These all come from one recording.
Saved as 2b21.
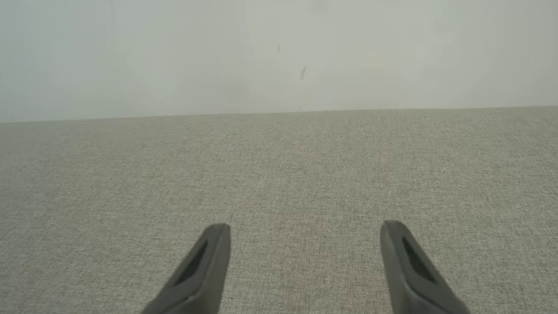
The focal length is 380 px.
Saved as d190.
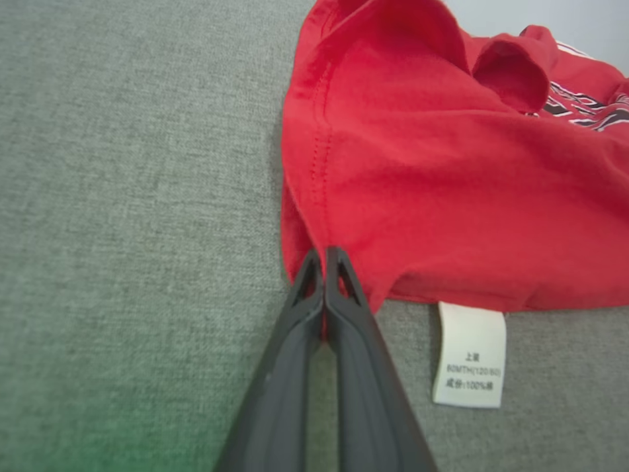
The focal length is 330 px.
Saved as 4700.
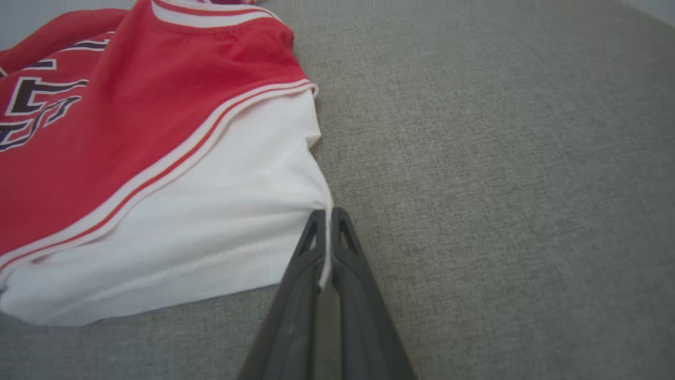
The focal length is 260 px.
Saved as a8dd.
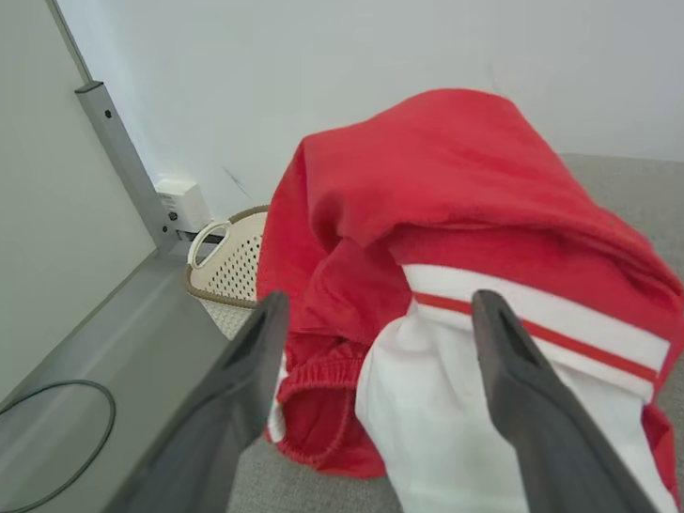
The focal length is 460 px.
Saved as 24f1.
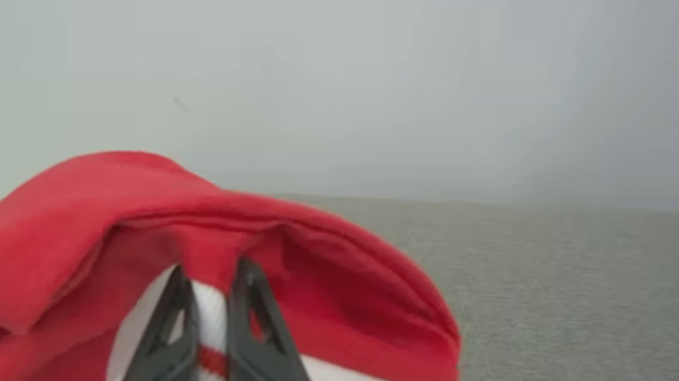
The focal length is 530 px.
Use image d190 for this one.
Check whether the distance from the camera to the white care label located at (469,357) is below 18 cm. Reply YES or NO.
YES
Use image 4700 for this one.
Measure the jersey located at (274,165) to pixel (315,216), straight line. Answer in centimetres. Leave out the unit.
3.8
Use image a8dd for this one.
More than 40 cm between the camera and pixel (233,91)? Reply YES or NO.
YES
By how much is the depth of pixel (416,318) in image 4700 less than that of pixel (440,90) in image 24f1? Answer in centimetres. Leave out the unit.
41.4
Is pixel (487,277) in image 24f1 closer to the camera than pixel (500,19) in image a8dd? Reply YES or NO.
YES
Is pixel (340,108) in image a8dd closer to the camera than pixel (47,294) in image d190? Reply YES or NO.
NO
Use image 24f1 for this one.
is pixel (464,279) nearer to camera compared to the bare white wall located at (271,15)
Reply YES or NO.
YES
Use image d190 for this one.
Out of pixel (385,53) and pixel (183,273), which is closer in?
pixel (183,273)
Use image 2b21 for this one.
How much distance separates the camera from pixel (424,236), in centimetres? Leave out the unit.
21.2
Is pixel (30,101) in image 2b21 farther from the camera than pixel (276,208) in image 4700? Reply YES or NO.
YES
